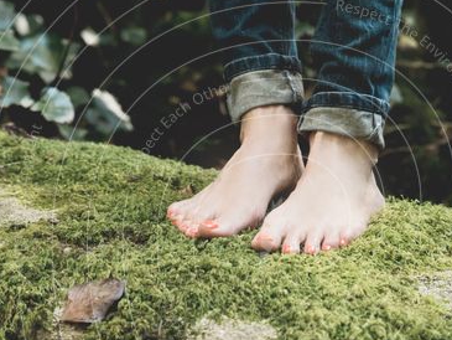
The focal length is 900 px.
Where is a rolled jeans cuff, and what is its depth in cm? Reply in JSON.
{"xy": [346, 123], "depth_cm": 111.5}
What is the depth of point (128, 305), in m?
0.89
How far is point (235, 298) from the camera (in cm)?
90.2
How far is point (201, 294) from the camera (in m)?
0.90
